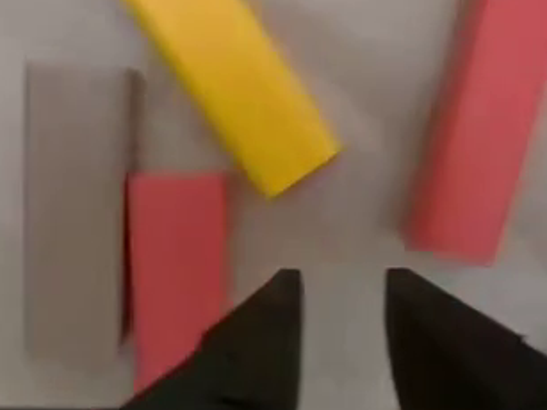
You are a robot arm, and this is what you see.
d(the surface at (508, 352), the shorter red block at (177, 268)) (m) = 0.095
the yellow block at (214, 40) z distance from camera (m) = 0.137
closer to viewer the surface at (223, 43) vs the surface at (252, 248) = surface at (223, 43)
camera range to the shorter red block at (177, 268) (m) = 0.148
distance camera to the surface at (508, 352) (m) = 0.070
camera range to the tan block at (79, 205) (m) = 0.144
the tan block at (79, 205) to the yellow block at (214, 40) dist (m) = 0.053
